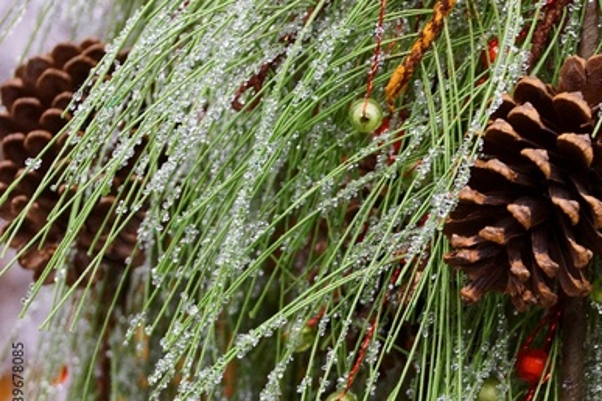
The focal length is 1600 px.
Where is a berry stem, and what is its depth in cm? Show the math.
Location: (360, 358)
Endpoints: (339, 398), (377, 317)
Span in pixels = √((377 − 339)² + (398 − 317)²) = 89 px
Real span ≈ 2.4 cm
Distance from the camera = focal length × real span / span in pixels = 1600 × 2.4 / 89 = 43.1 cm
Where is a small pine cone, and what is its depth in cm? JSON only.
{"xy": [562, 185], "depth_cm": 41.4}
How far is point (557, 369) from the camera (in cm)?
44.9
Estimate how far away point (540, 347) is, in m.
0.46
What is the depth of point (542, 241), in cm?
41.3
